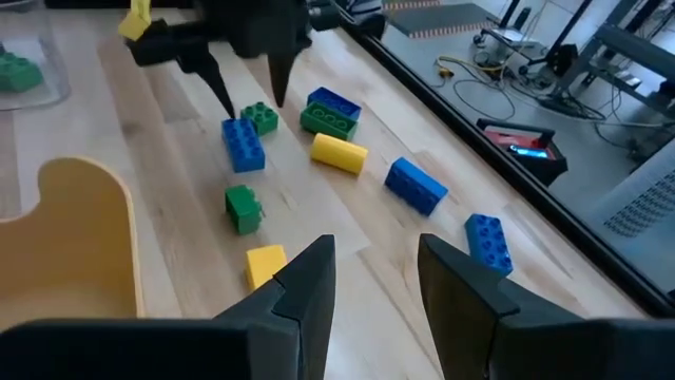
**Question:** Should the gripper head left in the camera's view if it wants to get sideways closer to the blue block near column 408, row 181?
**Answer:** No.

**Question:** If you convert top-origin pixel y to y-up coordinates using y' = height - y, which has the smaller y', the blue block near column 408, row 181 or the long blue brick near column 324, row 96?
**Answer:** The blue block.

